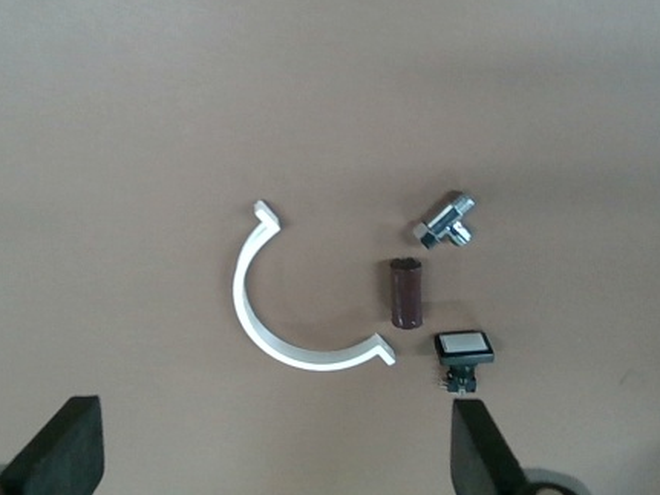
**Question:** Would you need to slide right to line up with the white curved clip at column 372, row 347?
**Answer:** Yes.

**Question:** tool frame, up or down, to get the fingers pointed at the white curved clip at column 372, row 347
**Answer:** Down.

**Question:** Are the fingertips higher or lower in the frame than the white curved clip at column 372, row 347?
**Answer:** Lower.

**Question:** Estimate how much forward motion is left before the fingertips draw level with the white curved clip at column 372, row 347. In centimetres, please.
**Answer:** 39.6cm.

